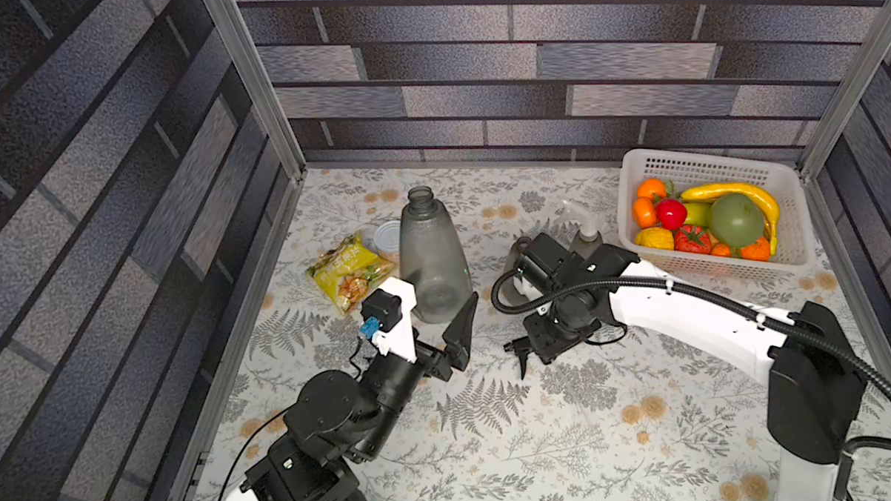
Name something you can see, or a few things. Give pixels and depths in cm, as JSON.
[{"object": "yellow snack packet", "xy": [346, 272], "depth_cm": 100.5}]
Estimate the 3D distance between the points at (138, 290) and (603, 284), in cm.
66.5
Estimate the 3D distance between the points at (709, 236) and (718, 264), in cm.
7.6
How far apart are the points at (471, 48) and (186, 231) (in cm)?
59.6
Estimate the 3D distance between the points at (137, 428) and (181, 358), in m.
0.12
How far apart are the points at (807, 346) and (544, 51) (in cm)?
73.8
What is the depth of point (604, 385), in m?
0.91
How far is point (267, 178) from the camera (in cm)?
117.1
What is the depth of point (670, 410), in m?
0.89
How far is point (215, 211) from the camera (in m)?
0.96
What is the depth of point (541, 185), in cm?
120.5
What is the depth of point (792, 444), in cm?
52.7
